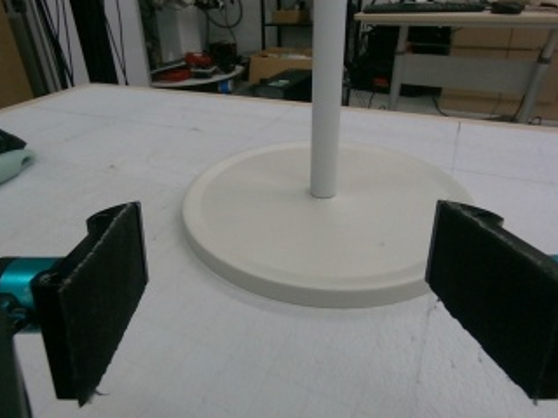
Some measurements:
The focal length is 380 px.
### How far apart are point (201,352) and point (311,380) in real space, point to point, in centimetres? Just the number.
5.3

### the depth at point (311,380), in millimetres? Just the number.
169

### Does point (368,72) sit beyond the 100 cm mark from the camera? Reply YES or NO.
YES.

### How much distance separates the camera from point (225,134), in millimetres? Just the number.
429

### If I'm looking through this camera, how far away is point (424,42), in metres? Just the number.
2.405

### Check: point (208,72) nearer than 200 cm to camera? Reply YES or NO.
NO.

